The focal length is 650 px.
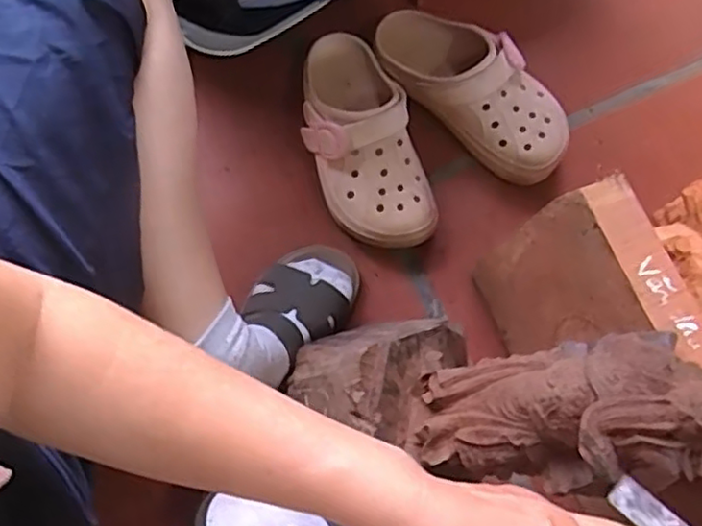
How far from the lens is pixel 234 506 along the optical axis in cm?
53.2

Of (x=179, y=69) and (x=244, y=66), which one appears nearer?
(x=179, y=69)

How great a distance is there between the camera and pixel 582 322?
0.534 metres

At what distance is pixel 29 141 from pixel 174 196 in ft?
0.374

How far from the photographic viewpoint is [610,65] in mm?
801

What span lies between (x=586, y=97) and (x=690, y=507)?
484 millimetres

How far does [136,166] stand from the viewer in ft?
1.472

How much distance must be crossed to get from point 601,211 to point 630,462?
176 mm

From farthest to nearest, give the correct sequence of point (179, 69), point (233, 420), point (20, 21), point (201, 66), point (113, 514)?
point (201, 66) > point (113, 514) > point (179, 69) > point (20, 21) > point (233, 420)

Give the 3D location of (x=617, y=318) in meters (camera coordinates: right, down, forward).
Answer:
(0.193, 0.040, 0.484)

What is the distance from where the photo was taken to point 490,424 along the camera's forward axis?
468 mm

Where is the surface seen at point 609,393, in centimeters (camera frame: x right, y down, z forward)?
(15.6, 7.9, 40.2)

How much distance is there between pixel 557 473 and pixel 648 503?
0.207 ft

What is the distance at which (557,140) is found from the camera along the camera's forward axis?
0.694 metres

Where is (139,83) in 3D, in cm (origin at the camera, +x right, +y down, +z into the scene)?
(-14.6, -12.4, 44.6)

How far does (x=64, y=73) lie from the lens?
40.6 cm

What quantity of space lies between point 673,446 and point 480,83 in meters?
0.408

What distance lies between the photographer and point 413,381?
1.768 ft

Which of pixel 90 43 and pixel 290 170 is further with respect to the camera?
pixel 290 170

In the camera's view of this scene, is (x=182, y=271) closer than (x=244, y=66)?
Yes

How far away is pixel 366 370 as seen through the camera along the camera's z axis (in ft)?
1.720

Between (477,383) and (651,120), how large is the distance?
445 mm

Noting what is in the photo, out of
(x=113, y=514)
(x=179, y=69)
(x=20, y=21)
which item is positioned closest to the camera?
(x=20, y=21)
